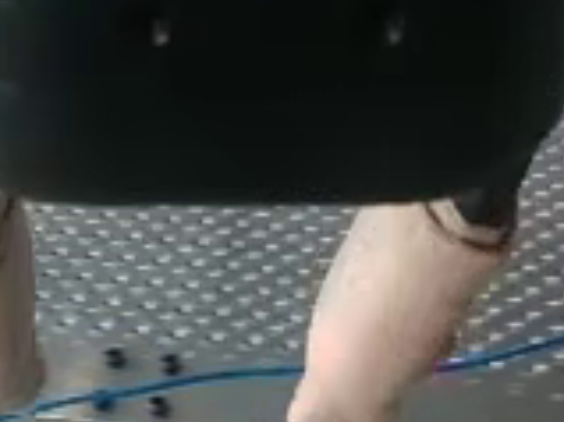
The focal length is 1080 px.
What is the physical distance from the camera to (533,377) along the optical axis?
21.49 inches

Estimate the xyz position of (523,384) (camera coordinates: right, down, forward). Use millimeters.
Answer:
(116, 85, 542)

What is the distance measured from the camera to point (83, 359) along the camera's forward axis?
1.777ft

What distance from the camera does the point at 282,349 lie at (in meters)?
0.556

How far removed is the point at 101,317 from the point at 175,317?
0.040 meters

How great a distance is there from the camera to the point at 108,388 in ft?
1.719

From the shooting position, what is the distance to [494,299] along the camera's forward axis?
1.947ft

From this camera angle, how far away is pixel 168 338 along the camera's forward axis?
21.98 inches

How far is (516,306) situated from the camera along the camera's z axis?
0.589m

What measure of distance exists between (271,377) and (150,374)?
0.060 m

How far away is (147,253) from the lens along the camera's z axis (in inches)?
24.24

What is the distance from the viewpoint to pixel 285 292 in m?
0.592

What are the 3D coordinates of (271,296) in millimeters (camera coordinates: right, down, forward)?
(-5, 46, 588)

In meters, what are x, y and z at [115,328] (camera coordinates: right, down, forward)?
(-0.087, 0.062, 0.563)
